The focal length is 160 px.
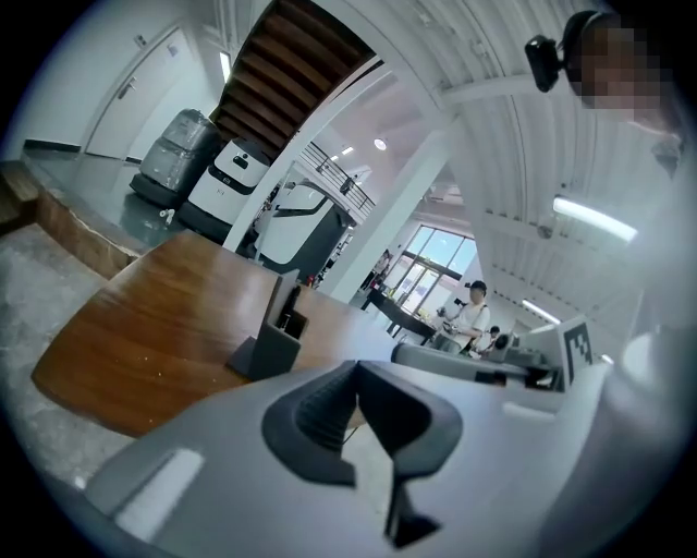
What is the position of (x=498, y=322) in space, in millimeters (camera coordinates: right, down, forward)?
(4535, 1326, 3974)

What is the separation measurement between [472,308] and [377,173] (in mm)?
6604

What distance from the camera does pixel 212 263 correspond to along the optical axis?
0.37 meters

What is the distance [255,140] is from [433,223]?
748.7cm

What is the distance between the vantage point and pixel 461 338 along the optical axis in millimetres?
1658

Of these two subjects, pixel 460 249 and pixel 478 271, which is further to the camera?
pixel 460 249

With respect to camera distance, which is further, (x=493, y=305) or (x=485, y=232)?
(x=493, y=305)

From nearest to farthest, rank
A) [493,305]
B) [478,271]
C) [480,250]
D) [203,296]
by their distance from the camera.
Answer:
[203,296]
[480,250]
[493,305]
[478,271]

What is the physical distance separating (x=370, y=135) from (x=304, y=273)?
6.58 m

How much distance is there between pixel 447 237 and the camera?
6601mm

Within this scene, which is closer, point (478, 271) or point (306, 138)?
point (306, 138)

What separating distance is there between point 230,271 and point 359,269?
1.00m

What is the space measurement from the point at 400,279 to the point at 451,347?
231.20 inches

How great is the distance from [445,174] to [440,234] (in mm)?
2791

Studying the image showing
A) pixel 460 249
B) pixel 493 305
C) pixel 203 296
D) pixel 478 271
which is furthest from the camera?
pixel 460 249

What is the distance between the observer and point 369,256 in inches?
51.29

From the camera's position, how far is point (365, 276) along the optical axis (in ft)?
4.46

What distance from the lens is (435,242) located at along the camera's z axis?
6.90 meters

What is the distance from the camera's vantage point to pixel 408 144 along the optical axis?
15.178 ft

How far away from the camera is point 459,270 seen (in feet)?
19.02

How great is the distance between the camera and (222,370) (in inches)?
6.88

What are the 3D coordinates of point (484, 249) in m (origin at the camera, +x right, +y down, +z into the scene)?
(2.653, -0.598, 2.725)

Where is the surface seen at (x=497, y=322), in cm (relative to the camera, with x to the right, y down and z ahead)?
(450.7, 132.7, 399.4)
